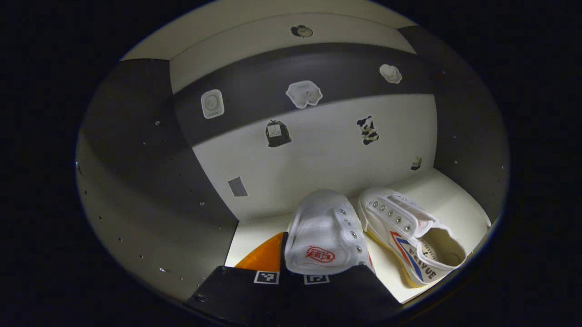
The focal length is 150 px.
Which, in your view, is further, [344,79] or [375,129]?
[375,129]

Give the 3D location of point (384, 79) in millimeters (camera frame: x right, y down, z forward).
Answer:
(153, -155, 156)

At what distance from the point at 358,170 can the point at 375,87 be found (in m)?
0.160

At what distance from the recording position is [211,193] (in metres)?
0.222

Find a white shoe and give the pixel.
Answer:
[325,231]

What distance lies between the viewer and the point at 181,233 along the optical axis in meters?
0.123

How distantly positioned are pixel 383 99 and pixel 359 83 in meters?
0.051

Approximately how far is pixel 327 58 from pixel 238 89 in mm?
133

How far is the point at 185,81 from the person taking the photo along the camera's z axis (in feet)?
0.471

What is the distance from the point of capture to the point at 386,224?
5.38 inches

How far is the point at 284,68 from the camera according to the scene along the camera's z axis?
15.3 cm

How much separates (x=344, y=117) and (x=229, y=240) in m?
0.299

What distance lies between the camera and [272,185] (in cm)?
23.3

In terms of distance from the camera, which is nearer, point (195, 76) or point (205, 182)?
point (195, 76)

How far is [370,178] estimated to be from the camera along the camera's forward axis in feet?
0.777

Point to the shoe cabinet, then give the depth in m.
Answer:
(318, 154), 0.212 m

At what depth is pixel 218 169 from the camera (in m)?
0.216

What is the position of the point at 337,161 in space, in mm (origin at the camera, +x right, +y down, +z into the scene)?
(74, -6, 218)

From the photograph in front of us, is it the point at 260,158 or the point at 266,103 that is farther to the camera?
the point at 260,158
